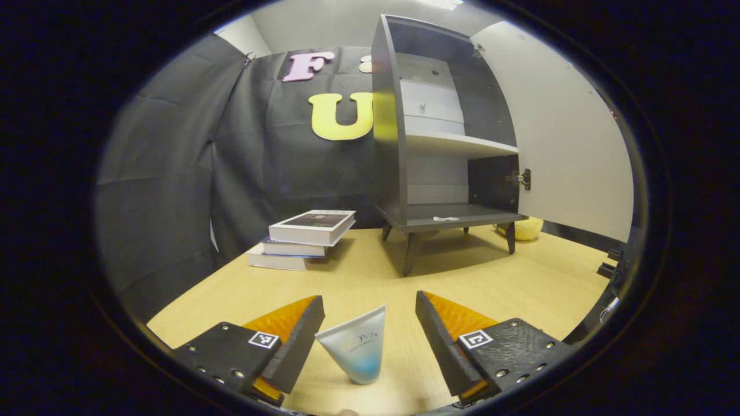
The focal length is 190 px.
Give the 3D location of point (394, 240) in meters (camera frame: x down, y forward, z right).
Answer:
(0.148, 0.788, 0.115)

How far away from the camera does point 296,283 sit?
438mm

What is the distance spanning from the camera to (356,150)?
0.94 m

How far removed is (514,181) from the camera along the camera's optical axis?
477 millimetres

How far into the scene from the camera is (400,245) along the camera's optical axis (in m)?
0.72

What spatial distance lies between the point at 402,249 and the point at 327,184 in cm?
54.2

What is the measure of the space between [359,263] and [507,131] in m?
0.78

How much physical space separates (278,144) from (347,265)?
81.3 centimetres

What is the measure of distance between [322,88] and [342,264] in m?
1.15

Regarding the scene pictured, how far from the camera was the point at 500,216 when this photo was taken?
0.43m

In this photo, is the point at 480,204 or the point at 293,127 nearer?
the point at 480,204

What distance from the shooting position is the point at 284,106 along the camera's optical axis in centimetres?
86.6

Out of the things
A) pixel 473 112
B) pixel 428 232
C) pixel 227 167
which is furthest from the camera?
pixel 227 167

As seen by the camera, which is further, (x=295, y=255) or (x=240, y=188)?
(x=240, y=188)

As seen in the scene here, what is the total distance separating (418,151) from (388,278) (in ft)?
1.54

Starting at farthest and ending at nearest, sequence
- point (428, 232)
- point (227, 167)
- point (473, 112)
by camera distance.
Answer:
point (227, 167), point (473, 112), point (428, 232)

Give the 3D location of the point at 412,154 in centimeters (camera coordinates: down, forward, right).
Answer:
(-23.8, 65.3, 16.7)

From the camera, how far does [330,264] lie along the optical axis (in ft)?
1.89

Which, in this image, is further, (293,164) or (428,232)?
(293,164)

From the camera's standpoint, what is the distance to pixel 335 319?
0.31m

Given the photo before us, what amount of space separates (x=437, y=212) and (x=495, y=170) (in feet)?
1.09

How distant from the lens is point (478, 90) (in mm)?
552

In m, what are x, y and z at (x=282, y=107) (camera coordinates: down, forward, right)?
(-0.704, 0.865, -0.518)
